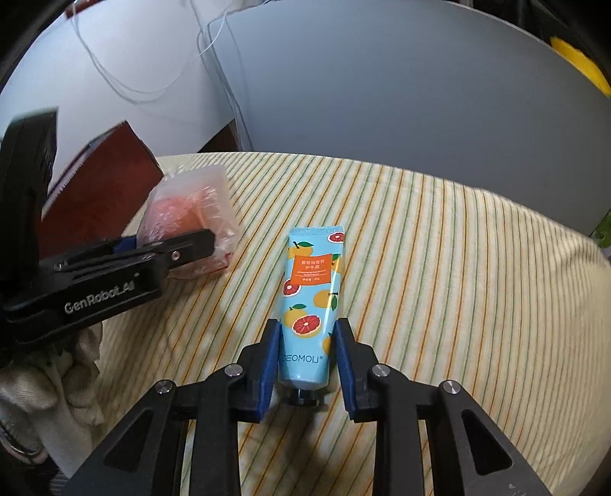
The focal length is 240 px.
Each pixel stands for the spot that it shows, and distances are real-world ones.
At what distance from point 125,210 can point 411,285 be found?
0.956ft

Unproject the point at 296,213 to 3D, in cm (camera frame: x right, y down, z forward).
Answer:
(-0.7, -3.6, 16.5)

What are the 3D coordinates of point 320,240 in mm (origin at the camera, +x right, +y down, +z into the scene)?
(8, -15, 140)

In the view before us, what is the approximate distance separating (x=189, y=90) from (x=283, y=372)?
0.592 metres

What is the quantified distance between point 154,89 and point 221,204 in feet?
1.454

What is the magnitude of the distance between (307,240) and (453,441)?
4.91 inches

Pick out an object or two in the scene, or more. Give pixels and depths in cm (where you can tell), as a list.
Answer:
- light blue hand cream tube [311,301]: 11.7 cm
- striped cloth [439,286]: 12.1 cm
- crumpled beige cloth [46,389]

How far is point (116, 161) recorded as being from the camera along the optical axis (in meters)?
0.175

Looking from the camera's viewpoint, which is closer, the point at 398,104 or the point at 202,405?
the point at 202,405

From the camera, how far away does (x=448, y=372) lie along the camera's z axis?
99 millimetres

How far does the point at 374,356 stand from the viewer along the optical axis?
0.086 metres

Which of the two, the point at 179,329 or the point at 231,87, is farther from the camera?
the point at 231,87

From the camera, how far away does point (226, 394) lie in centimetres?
6.4

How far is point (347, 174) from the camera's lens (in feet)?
0.574

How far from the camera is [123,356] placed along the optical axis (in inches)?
5.29

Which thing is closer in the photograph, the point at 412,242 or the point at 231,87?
the point at 412,242

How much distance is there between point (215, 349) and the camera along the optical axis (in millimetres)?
128

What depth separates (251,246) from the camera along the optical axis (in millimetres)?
158
